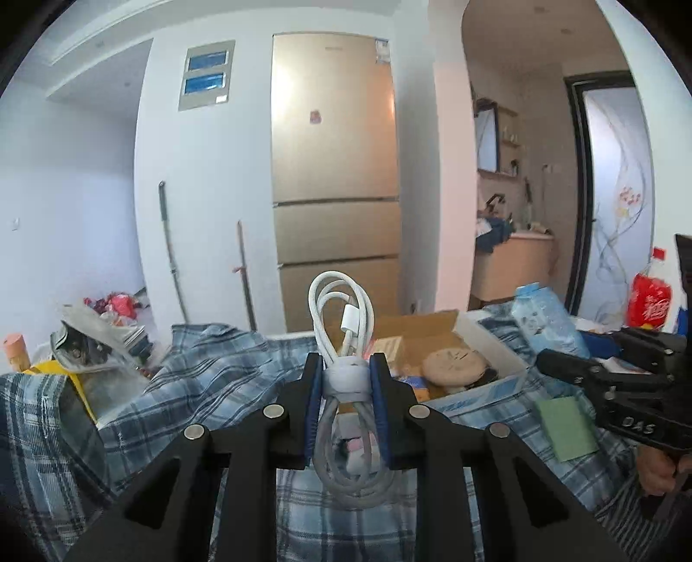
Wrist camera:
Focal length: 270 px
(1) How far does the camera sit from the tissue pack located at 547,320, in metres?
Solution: 0.146 meters.
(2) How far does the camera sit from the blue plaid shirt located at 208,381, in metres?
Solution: 0.288 meters.
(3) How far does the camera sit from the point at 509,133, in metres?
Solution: 1.545 meters.
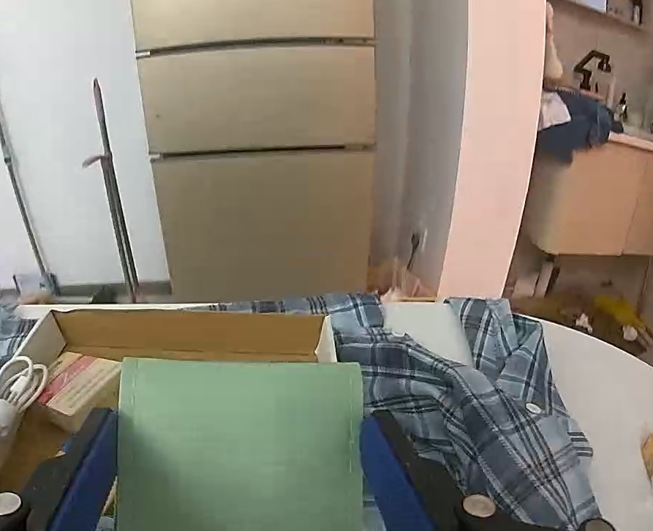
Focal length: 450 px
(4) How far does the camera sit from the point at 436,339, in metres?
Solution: 0.411 meters.
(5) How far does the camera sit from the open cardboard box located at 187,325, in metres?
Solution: 0.348 meters.
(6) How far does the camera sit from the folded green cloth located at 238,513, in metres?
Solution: 0.102 meters.
